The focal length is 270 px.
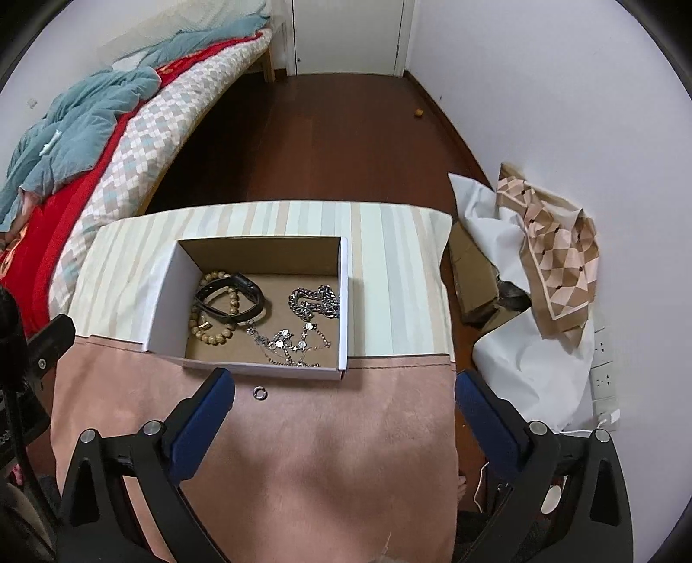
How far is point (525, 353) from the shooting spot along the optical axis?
54.6 centimetres

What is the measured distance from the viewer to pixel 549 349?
20.23 inches

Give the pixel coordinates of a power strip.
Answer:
(603, 376)

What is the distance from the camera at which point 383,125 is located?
1.214 meters

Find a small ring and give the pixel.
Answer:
(259, 392)

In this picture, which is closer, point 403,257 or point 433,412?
point 433,412

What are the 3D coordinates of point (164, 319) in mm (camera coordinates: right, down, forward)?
(-175, 24, 217)

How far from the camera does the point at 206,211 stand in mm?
340

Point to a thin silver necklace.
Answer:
(285, 341)

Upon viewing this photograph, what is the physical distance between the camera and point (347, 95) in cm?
138.6

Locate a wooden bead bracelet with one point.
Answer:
(212, 333)

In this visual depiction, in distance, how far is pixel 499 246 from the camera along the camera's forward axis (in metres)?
0.607

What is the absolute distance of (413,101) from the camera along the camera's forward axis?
139.4 cm

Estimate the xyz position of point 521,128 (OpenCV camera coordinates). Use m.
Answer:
(0.622, -0.580, 0.640)

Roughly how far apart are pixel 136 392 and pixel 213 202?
903 millimetres

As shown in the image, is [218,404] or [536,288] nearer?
[218,404]

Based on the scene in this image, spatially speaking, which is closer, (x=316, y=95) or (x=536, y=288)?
(x=536, y=288)

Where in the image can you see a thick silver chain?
(313, 300)

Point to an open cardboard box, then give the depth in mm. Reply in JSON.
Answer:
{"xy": [161, 295], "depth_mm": 214}

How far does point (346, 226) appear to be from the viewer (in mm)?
335

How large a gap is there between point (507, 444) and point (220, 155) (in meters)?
1.407

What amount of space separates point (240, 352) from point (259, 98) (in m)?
1.829

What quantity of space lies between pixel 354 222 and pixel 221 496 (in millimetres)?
361
